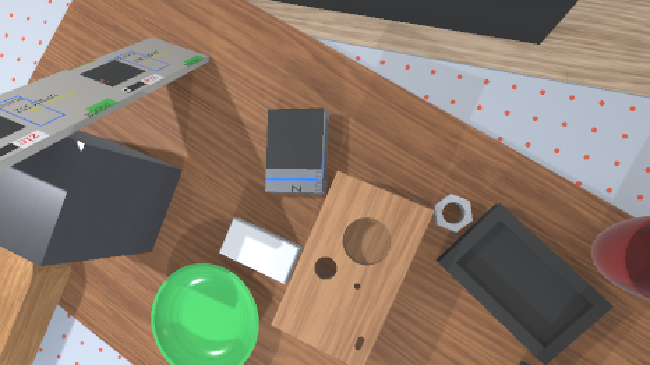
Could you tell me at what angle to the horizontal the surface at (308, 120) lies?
0 degrees
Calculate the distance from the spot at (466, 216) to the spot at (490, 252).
3.3 centimetres
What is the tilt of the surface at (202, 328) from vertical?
90 degrees
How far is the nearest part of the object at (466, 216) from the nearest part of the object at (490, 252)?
0.4 centimetres
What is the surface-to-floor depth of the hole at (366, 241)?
1.4 centimetres
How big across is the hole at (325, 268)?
1.7 centimetres
